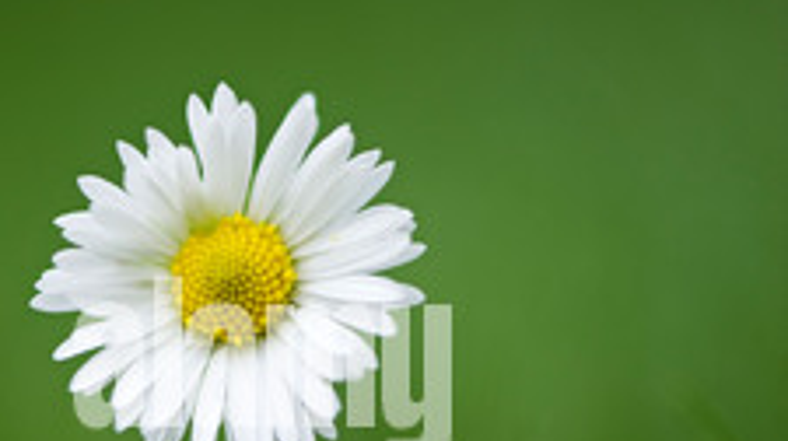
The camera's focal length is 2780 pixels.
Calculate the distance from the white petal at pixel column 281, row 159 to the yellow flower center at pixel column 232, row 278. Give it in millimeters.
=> 8 mm.
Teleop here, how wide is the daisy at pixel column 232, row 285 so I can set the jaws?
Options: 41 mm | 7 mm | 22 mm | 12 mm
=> 22 mm
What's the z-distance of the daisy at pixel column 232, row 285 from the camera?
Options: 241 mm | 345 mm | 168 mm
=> 168 mm
